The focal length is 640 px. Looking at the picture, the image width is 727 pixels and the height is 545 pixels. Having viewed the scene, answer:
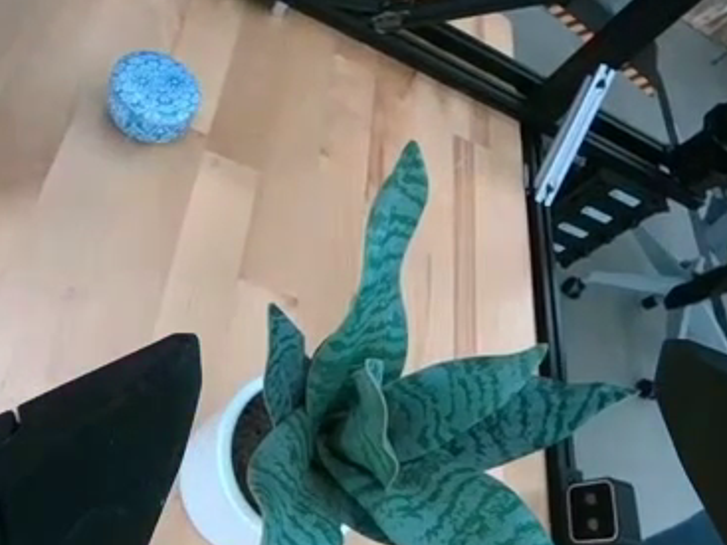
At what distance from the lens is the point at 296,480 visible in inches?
9.82

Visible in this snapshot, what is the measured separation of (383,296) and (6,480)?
0.22 m

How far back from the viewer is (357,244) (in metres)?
0.53

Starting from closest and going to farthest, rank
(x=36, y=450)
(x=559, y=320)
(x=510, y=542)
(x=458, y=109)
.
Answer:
(x=36, y=450), (x=510, y=542), (x=559, y=320), (x=458, y=109)

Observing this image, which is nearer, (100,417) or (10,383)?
(100,417)

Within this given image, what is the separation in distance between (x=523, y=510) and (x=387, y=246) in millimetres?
116

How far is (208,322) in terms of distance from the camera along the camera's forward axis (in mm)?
435

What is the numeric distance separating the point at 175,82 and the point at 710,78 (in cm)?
360.5

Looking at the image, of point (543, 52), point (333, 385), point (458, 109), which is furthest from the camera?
point (543, 52)

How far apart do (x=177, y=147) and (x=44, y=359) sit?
186 millimetres

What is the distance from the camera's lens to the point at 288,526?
21.2cm

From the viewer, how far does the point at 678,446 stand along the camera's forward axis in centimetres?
10.1

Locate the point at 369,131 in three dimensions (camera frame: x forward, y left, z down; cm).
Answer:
(59.5, -0.6, -13.2)

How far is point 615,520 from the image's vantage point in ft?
1.53

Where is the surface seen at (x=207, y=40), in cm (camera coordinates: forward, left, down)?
(54.3, 13.4, -19.9)

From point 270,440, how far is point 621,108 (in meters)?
2.85

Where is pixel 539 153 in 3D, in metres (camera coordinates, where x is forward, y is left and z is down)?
(0.705, -0.195, -0.132)

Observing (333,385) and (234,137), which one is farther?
(234,137)

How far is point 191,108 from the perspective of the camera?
0.46 metres

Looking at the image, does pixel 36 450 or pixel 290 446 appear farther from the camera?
pixel 290 446

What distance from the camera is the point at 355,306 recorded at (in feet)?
0.86

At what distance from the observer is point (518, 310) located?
0.59m

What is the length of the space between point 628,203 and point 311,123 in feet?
1.50
